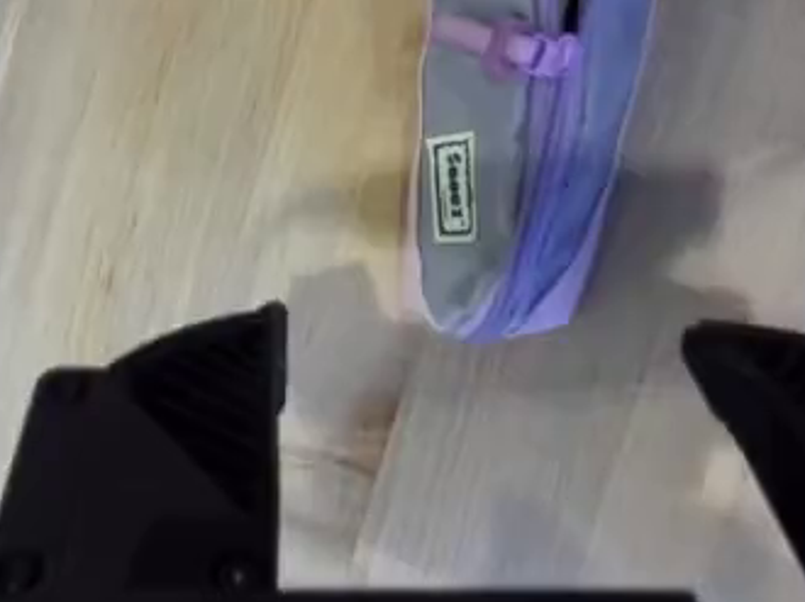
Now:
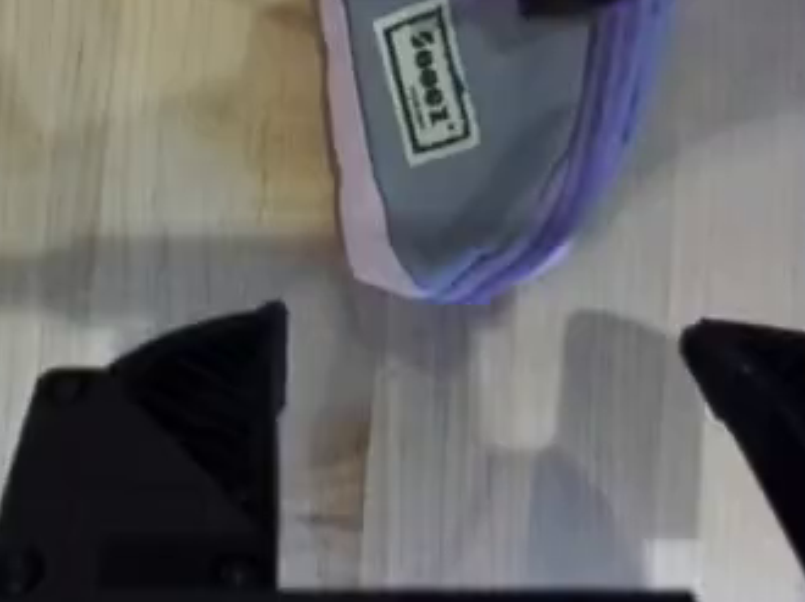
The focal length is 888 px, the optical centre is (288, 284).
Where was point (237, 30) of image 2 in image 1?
[366, 107]
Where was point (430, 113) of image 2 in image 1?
[452, 210]
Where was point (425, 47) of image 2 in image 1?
[455, 164]
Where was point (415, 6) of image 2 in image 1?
[454, 134]
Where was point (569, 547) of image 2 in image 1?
[521, 533]
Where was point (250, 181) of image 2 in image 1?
[351, 219]
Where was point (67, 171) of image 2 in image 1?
[229, 187]
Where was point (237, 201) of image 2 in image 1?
[339, 231]
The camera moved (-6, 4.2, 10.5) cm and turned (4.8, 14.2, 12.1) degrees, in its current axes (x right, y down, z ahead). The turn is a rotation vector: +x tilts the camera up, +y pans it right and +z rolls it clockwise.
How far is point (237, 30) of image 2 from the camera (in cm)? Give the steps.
In image 1: (366, 107)
Lens distortion: small
Corrected for the turn = (366, 107) rotated by (-4.8, -14.2, -12.1) degrees = (115, 192)
Parallax in y = 192 - 30 = 162 px
Pixels from centre = 192 - 284 = -92 px
Depth = (focal length * move down - pixels from centre * move ahead) / parallax = (888 * 4.2 - (-92) * 10.5) / 162 = (3729.6 - (-966)) / 162 = 4695.6 / 162 = 29.0 cm
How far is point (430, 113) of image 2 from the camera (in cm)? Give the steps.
In image 1: (452, 210)
Lens distortion: small
Corrected for the turn = (452, 210) rotated by (-4.8, -14.2, -12.1) degrees = (220, 276)
Parallax in x = 220 - 430 = -210 px
Pixels from centre = 220 - 288 = -68 px
Depth = (focal length * move right - pixels from centre * move ahead) / parallax = (888 * (-6) - (-68) * 10.5) / (-210) = (-5328 - (-714)) / (-210) = -4614 / (-210) = 22.0 cm
